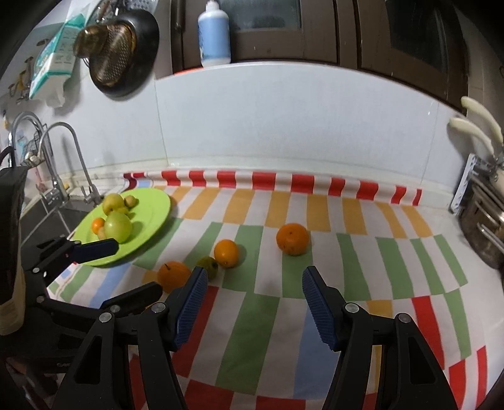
Going from the striped cloth at 254,350 to the green fruit at 207,262, what are the camera-frame left/right, up/down and forward/back distances? Measure in m. Use signs: + is right and up and forward.
-0.054, 0.073, 0.061
Considering only the vertical axis of the image, is the larger orange at 293,237 down or up from the striped cloth at 254,350?
up
In which horizontal direction must the green plate at 147,217 be translated to be centred in the frame?
right
with the green plate at 147,217 as reference, is the striped cloth at 254,350 up or down in the image
down
Compared with 0.06 m, is the larger orange at 293,237 narrower? (Y/N)
Y.
Looking at the green fruit at 207,262, would the green plate at 147,217 have to come closer to the camera or go farther from it to end up there?
closer
